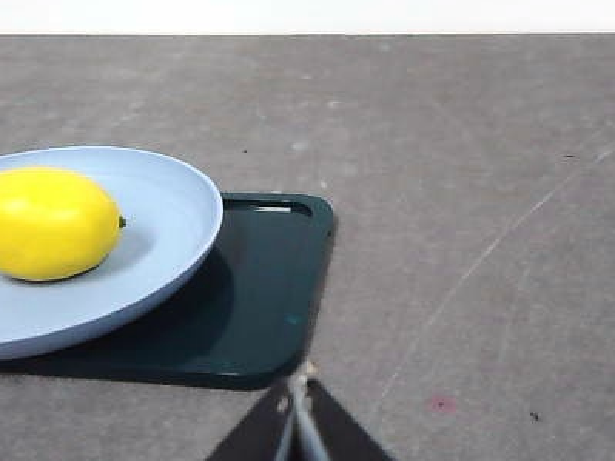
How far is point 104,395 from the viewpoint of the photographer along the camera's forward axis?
11.80 inches

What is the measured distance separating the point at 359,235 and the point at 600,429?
0.563ft

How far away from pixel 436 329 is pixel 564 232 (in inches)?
4.60

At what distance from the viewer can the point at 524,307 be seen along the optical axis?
34.2cm

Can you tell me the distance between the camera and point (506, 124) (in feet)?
1.73

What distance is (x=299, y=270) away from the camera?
36.4cm

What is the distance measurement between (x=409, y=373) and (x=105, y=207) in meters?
0.17

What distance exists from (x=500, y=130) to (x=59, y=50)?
463 mm

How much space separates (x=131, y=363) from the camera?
309mm

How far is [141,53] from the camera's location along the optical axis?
705mm

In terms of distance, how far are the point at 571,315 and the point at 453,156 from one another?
177mm

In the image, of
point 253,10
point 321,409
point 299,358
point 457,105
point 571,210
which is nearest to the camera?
point 321,409

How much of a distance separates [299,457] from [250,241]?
287 millimetres

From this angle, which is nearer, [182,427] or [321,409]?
[321,409]

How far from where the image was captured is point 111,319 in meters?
0.30

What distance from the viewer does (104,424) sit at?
28.6 centimetres

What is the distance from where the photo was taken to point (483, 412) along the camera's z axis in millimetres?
285

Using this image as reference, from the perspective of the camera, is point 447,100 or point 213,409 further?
point 447,100

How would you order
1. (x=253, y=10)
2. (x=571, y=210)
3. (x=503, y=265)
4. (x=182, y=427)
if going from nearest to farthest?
(x=182, y=427) → (x=503, y=265) → (x=571, y=210) → (x=253, y=10)

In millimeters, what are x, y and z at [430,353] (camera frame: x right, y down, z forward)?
(56, 56, 316)

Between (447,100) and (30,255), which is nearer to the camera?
(30,255)

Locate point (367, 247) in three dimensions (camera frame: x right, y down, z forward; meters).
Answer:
(0.034, 0.010, 0.391)

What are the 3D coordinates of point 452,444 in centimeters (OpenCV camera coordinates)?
(5.7, 8.4, 27.1)
